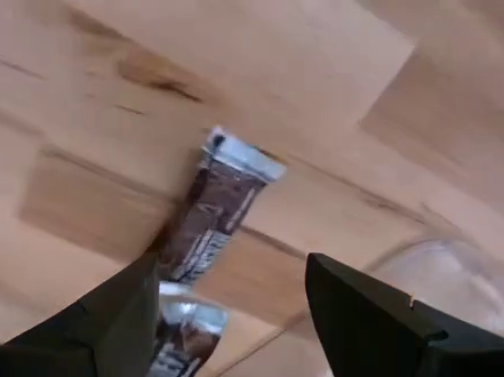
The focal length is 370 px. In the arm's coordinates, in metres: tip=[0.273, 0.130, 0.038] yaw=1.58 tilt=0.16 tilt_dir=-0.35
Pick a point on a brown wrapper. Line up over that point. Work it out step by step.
Brown wrapper: pixel (237, 170)
Where the gripper would land: (235, 198)
Gap right in the picture: about 0.000 m
Gap up in the picture: about 0.011 m
Picture right, in the arm's axes = (cos(yaw), sin(yaw)) = (cos(1.58), sin(1.58)) = (-0.009, 1.000)
Picture up, in the arm's axes = (-sin(yaw), cos(yaw)) = (-1.000, -0.009)
Move = gap right * picture right + gap up * picture up = 0.000 * (-0.009, 1.000) + 0.011 * (-1.000, -0.009) = (-0.011, 0.000) m
Goal = tip + move = (0.273, 0.130) + (-0.011, 0.000) = (0.262, 0.130) m
Distance to move = sqrt((-0.011)^2 + 0.000^2) = 0.011 m
Lined up to begin with (within 0.02 m)? 0.011 < 0.02, so yes
